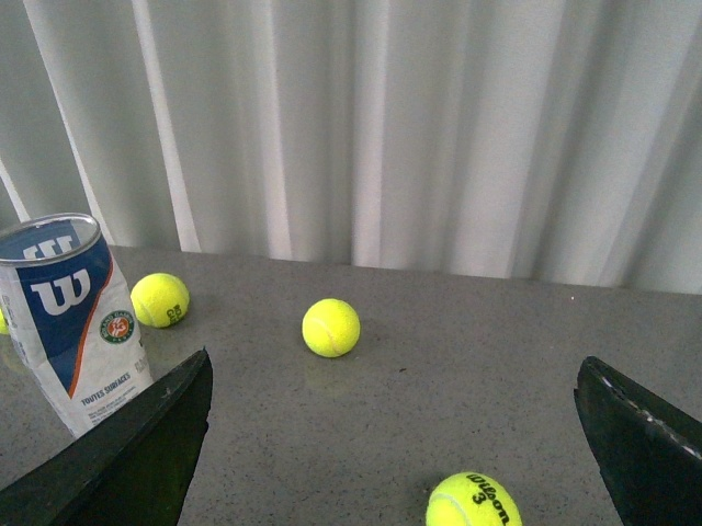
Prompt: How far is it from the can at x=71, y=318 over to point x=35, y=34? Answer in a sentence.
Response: My estimate is 0.494 m.

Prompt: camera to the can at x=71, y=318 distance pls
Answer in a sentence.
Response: Its depth is about 0.296 m.

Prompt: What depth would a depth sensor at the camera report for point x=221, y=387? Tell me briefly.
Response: About 0.480 m from the camera.

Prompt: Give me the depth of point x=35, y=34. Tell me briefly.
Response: Depth: 0.571 m.

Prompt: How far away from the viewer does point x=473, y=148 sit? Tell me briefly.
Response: Approximately 0.612 m.

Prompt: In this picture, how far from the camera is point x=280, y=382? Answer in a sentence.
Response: It's roughly 0.489 m from the lens.

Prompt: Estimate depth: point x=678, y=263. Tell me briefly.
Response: 0.659 m, roughly.

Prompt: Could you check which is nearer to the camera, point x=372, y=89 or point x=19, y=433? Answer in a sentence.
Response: Point x=19, y=433 is nearer.

